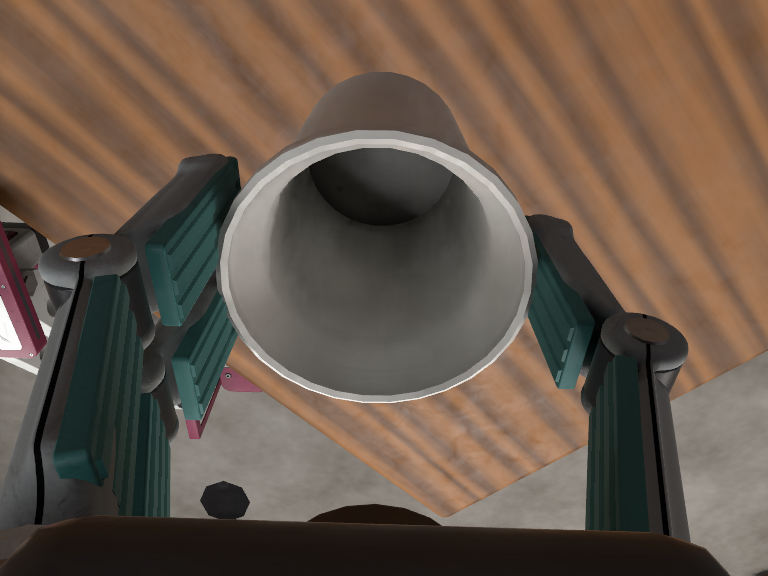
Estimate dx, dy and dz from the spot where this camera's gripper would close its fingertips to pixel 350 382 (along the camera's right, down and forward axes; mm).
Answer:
(-8, 32, 16)

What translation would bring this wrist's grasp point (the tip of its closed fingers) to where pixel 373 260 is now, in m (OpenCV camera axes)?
(-0.003, -0.005, 0.062)

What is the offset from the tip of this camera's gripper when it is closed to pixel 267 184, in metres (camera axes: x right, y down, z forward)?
(-0.025, -0.018, -0.015)

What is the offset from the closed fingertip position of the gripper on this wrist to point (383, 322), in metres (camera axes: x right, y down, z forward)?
(0.001, 0.016, 0.031)

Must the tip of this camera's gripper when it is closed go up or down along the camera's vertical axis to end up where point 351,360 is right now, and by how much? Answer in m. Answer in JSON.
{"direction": "down", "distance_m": 0.026}

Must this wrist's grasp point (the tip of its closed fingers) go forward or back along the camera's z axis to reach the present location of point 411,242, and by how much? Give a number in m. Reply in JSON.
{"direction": "forward", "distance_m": 0.068}

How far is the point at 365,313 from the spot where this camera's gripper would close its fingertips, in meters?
0.038

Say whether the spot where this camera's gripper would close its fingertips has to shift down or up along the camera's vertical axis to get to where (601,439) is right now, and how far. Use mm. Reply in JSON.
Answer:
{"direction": "down", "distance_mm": 30}

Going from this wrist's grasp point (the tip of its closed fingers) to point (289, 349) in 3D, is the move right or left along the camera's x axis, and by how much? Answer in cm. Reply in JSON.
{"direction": "left", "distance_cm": 2.5}

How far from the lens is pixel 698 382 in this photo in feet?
2.424

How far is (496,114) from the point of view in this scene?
0.543 metres

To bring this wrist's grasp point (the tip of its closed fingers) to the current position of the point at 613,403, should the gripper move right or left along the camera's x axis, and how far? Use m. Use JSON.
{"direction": "right", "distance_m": 0.038}

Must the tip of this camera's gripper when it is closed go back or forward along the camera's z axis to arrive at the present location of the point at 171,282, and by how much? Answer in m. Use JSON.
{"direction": "back", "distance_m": 0.036}

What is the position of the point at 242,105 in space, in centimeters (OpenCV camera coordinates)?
(-14.5, -18.7, 54.0)

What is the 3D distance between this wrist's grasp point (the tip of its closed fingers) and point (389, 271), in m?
0.055

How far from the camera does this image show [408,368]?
150mm

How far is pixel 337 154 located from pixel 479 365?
0.340 ft

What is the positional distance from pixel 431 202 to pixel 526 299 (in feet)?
0.306

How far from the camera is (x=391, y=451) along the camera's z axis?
82.2 centimetres

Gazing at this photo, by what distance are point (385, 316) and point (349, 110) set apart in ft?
0.205
